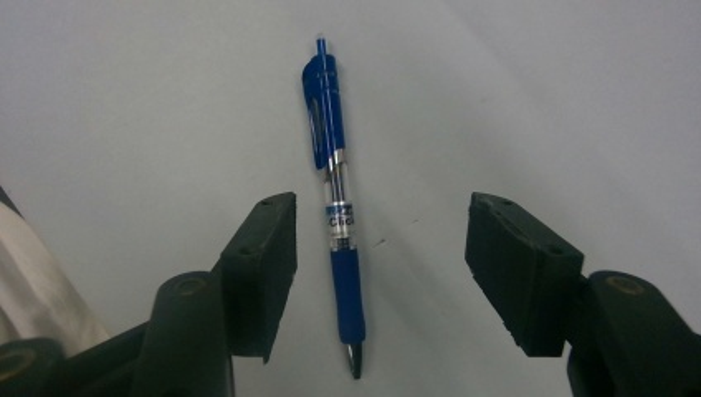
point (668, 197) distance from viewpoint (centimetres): 16.5
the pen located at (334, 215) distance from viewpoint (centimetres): 15.5
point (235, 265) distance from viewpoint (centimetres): 6.7
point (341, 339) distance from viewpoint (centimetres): 15.4
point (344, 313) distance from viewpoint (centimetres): 15.2
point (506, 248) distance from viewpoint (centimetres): 8.2
